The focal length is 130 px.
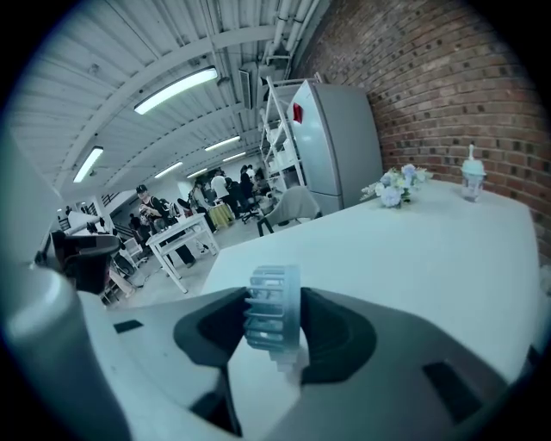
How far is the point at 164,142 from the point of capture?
2.540 meters

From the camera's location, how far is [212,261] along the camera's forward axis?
2.069 meters

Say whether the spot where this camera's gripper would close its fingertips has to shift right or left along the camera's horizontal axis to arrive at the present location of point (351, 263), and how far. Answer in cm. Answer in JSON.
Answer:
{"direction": "right", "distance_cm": 15.9}

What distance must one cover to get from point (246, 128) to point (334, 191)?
4.705m

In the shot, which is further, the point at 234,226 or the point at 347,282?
the point at 234,226

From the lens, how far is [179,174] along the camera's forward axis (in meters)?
4.175

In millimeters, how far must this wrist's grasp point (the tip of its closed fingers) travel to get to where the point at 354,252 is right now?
234

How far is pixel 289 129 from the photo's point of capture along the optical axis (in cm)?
118.7

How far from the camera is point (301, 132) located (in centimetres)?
97.5

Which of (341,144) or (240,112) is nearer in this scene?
(341,144)

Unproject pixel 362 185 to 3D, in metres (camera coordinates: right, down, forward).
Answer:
(0.674, -0.299, 0.895)

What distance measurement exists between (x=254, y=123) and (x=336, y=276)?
5104mm

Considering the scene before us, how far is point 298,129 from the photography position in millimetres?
1008

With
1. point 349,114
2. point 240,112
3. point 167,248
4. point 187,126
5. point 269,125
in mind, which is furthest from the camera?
point 240,112

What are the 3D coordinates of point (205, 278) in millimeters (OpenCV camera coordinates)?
(-1020, 793, 1660)

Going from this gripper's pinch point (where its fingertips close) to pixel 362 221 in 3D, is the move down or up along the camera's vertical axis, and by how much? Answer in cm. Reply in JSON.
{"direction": "up", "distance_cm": 5.9}

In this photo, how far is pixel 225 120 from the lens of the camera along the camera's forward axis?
9.613ft

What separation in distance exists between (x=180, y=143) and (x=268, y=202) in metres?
3.331

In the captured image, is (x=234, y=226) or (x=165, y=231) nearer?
(x=165, y=231)

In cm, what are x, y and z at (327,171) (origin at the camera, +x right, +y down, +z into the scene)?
(37.7, -38.1, 88.4)

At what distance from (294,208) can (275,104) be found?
1406 millimetres

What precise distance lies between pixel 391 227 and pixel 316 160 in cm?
86.3

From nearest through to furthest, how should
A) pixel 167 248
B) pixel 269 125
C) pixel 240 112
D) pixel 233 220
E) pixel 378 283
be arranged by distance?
1. pixel 378 283
2. pixel 167 248
3. pixel 269 125
4. pixel 240 112
5. pixel 233 220

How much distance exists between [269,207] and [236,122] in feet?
9.347

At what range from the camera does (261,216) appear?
339.9 cm

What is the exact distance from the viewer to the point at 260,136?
171.47 inches

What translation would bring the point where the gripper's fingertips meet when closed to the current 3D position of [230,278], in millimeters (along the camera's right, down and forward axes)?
(-109, 86, 197)
